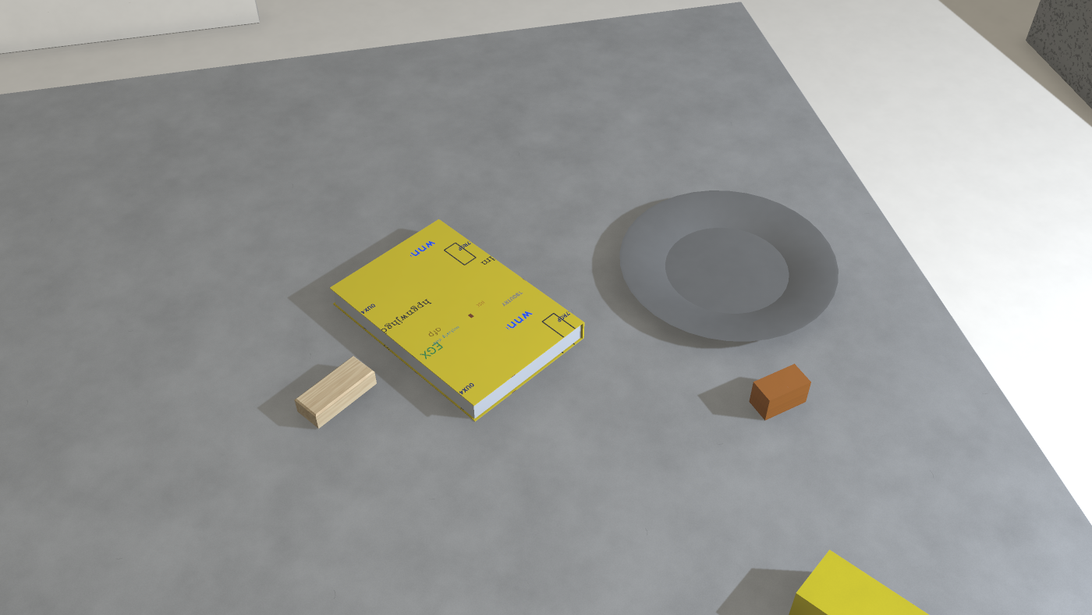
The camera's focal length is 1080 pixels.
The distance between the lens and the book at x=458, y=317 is 0.97 m.
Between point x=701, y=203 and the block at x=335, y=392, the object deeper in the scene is point x=701, y=203.
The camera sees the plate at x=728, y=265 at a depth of 1.04 m.
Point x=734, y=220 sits 1.08 m from the camera.
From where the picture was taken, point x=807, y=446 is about 0.90 m away.
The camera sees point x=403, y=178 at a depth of 1.14 m.
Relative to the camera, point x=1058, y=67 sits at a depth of 2.47 m.
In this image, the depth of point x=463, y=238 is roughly 1.04 m.
